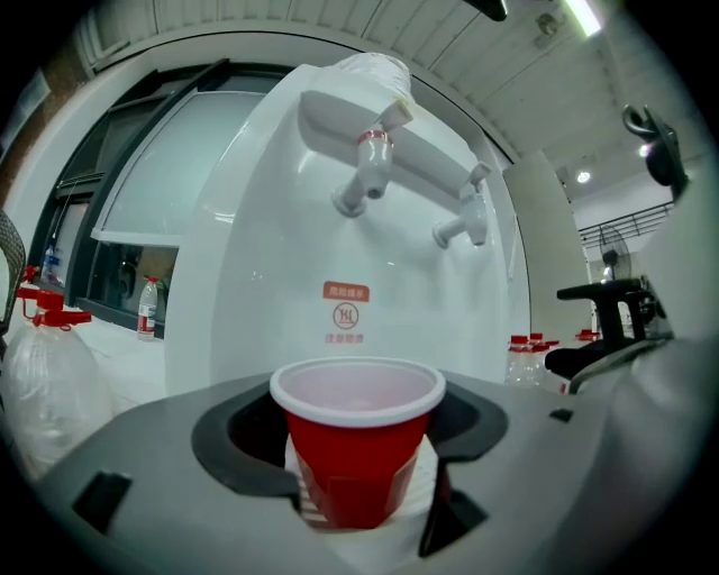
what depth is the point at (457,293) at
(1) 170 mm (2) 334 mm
1
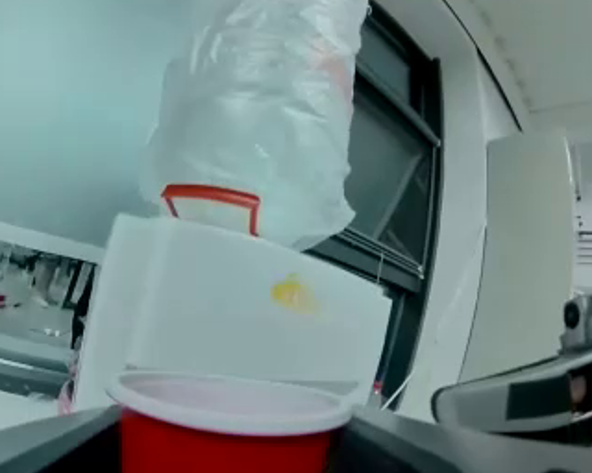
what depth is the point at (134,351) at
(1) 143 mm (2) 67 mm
1
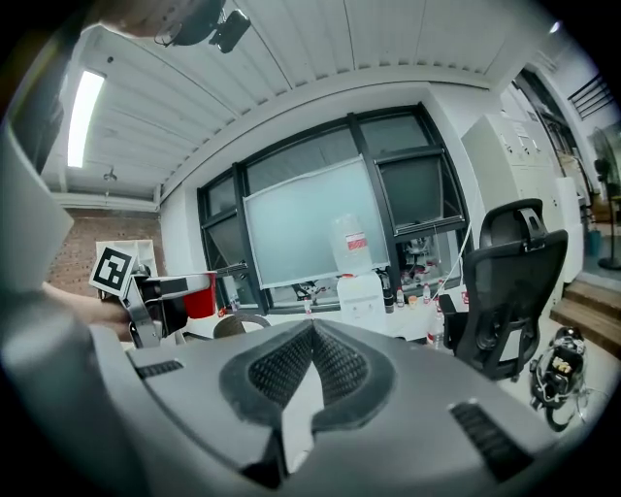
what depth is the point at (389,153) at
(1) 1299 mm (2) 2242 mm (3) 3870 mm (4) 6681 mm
1
